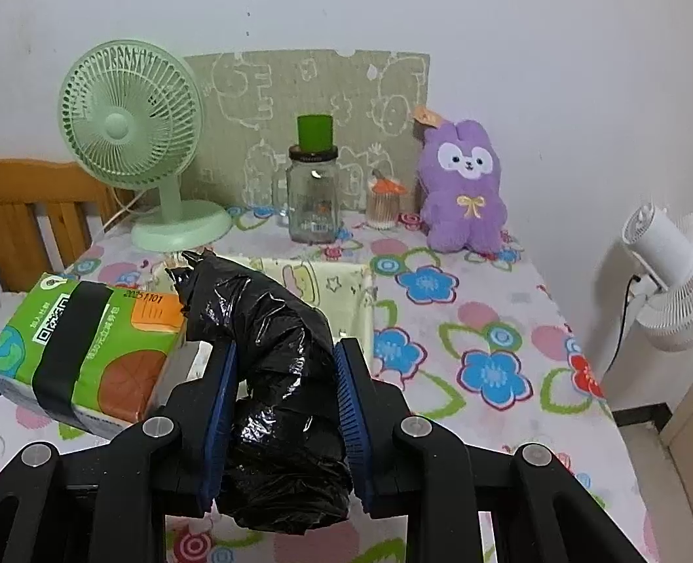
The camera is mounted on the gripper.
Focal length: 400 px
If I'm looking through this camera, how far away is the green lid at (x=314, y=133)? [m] approx. 0.53 m
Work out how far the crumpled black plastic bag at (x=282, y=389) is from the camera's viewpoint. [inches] approx. 4 in
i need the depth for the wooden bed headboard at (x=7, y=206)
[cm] approx. 69 cm
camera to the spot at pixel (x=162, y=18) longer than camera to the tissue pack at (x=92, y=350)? yes
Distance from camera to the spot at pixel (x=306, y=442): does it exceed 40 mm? yes
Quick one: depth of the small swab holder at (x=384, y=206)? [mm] approx. 634 mm
